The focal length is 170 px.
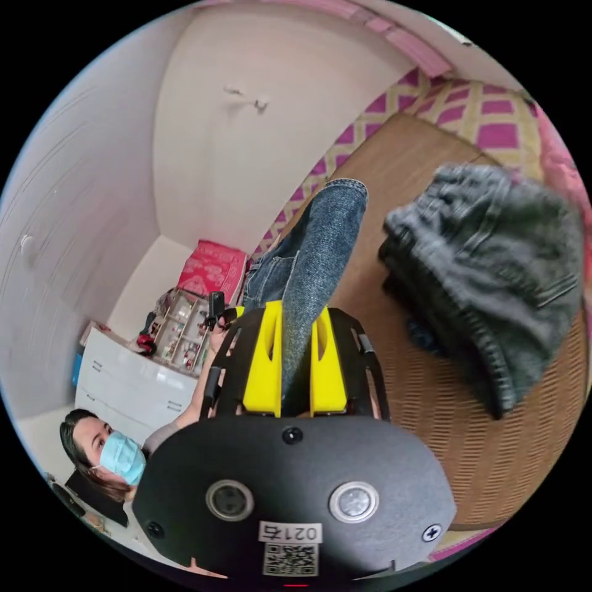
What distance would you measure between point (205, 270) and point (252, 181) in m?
2.096

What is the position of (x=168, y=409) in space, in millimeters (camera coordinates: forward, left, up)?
(2327, 2386, -1934)

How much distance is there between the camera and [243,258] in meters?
3.595

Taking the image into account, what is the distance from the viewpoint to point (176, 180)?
2091mm

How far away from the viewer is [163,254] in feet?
11.312

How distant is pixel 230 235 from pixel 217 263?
26.17 inches

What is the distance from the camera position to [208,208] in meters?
2.624

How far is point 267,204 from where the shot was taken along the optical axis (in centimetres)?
241.6

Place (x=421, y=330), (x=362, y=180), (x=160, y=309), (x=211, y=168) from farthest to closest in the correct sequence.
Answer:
(x=160, y=309), (x=211, y=168), (x=362, y=180), (x=421, y=330)

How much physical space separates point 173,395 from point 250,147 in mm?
4073

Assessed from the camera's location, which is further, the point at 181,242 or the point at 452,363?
the point at 181,242

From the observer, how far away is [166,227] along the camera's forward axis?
3.211m

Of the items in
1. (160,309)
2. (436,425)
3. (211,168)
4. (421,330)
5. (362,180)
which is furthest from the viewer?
(160,309)

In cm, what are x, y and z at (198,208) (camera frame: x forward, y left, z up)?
(264.1, 183.8, 172.6)

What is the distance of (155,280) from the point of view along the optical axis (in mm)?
3267

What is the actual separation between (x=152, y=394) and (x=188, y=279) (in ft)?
7.735

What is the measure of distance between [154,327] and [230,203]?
2825mm

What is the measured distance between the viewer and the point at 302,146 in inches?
61.13

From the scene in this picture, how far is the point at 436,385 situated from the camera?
239 millimetres

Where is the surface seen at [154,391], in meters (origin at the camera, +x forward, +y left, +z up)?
(2.237, 2.543, -1.553)

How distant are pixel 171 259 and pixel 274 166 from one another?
3.297 metres

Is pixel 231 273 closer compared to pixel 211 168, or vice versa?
pixel 211 168

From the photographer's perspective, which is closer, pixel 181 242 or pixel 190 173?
pixel 190 173
